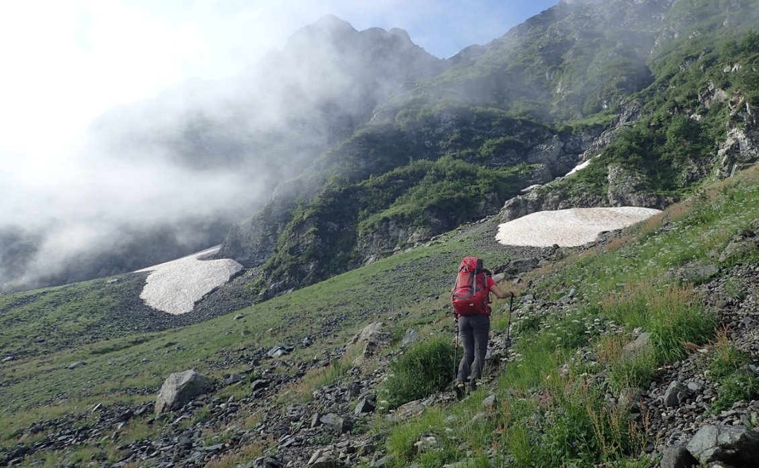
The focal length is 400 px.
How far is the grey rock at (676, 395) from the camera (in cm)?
437.5
